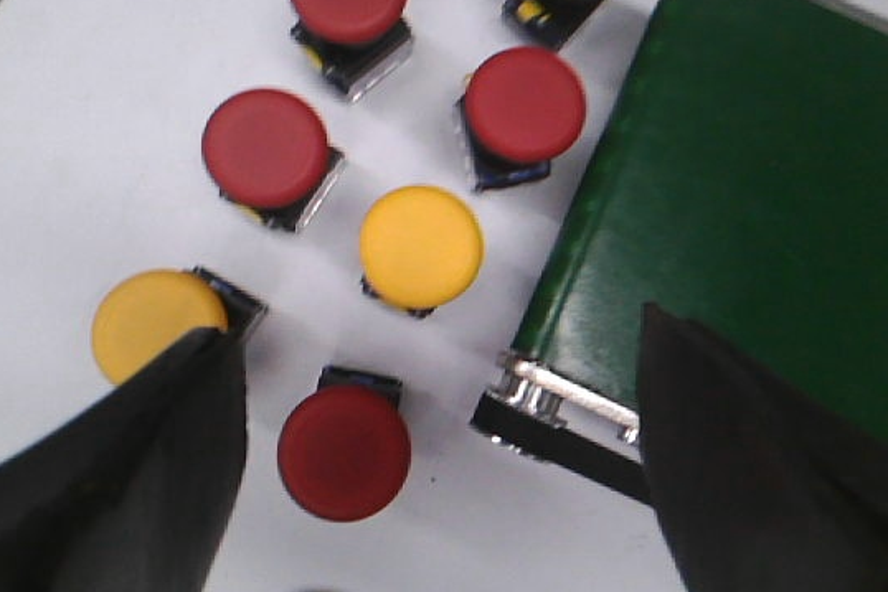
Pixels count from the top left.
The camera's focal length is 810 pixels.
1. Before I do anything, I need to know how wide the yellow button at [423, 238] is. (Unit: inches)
1.5 inches
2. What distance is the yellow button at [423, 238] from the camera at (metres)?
0.246 metres
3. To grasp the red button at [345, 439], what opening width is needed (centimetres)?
3.8 centimetres
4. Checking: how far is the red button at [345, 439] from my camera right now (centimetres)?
23.6 centimetres
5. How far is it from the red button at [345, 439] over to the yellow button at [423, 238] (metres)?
0.063 metres
